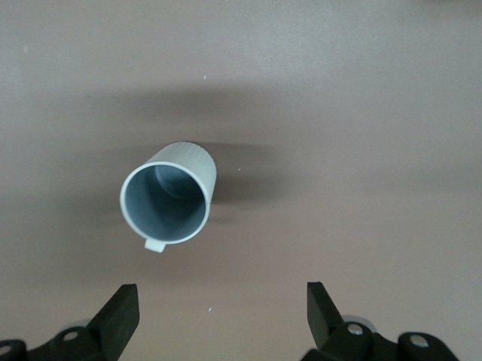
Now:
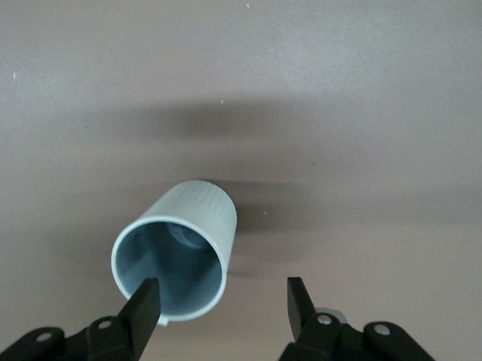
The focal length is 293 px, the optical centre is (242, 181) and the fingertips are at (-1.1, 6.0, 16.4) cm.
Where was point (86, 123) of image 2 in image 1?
[86, 97]
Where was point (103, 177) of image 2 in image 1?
[103, 139]
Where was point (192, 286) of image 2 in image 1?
[182, 223]
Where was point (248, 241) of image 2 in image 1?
[225, 192]
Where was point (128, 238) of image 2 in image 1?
[135, 177]
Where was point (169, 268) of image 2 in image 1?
[162, 211]
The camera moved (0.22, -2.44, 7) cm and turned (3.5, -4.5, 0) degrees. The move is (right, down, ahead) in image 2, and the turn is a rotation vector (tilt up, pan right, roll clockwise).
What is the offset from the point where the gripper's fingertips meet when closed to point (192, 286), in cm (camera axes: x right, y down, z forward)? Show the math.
In image 1: (182, 223)
Lens distortion: small
Corrected for the turn = (182, 223) rotated by (-3.5, 4.5, 0) degrees = (205, 241)
Disparity in y = 241 - 286 = -45 px
Pixels from centre = 241 - 181 = 60 px
Depth = (focal length * move down - pixels from centre * move ahead) / disparity = (293 * (-2.44) - 60 * 7) / (-45) = (-714.92 - 420) / (-45) = -1134.92 / (-45) = 25.2 cm
Right of the camera ~ -4.4 cm
Down from the camera ~ 9.2 cm
Offset = (right, down, depth) - fingertips = (-4.4, 9.2, 25.2) - (-1.1, 6.0, 16.4) = (-3.3, 3.2, 8.8) cm
Between the fingers? no
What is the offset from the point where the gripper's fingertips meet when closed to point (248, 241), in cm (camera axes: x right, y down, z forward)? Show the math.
In image 1: (225, 192)
Lens distortion: small
Corrected for the turn = (225, 192) rotated by (-3.5, 4.5, 0) degrees = (248, 210)
Disparity in y = 210 - 241 = -31 px
Pixels from centre = 210 - 181 = 29 px
Depth = (focal length * move down - pixels from centre * move ahead) / disparity = (293 * (-2.44) - 29 * 7) / (-31) = (-714.92 - 203) / (-31) = -917.92 / (-31) = 29.6 cm
Right of the camera = (x - centre x) * depth / focal length = (248 - 242) * 29.6 / 293 = 0.6 cm
Down from the camera = (y - centre y) * depth / focal length = (241 - 181) * 29.6 / 293 = 6.1 cm
Offset = (right, down, depth) - fingertips = (0.6, 6.1, 29.6) - (-1.1, 6.0, 16.4) = (1.7, 0.1, 13.2) cm
Between the fingers? no
